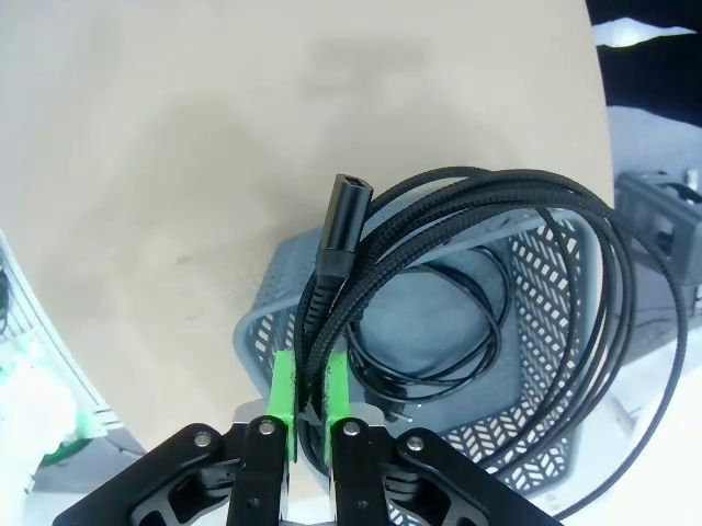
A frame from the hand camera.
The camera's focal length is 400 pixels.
Need the camera-distance difference: pixel (125, 461) minus pixel (13, 224). Round it. Answer: 144 centimetres
Need the camera-distance difference: pixel (684, 277) minus pixel (588, 151). Round it. Answer: 67 centimetres
What's the depth to pixel (530, 81)? Round it. Answer: 28 centimetres
Depth of pixel (145, 156) from the viewer? Round it. Answer: 28 centimetres
